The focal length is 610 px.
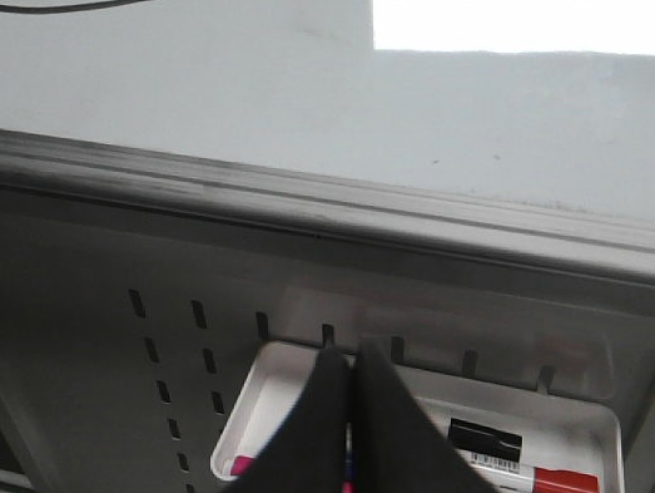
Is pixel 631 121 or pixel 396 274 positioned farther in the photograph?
pixel 396 274

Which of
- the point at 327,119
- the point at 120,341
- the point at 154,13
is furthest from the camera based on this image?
the point at 120,341

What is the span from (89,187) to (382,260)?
0.413 feet

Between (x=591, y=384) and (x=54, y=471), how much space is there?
448mm

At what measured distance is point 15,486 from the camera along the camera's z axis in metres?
0.62

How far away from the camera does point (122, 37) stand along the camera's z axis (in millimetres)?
263

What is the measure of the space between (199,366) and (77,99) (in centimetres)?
19.5

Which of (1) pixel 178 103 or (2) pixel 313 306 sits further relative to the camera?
(2) pixel 313 306

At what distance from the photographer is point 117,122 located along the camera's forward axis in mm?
258

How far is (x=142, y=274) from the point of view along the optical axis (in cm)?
35.6

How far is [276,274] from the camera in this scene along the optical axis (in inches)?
12.10

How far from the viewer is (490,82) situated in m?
0.23

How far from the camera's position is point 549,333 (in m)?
0.30

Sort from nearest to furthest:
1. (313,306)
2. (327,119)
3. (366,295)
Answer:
1. (327,119)
2. (366,295)
3. (313,306)

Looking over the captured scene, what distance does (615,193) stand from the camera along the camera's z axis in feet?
0.70

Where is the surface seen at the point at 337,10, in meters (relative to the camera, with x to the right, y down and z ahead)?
(0.004, -0.095, 0.245)

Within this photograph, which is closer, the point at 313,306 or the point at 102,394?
the point at 313,306

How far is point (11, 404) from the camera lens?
0.48 m

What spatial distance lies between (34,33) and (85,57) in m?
0.03

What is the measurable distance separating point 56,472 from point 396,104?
473mm

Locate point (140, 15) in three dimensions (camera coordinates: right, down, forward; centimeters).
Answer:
(-7.9, -9.8, 26.3)

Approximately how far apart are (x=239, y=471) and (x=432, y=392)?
4.46 inches

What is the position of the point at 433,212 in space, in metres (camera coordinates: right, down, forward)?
(0.039, -0.012, 0.223)
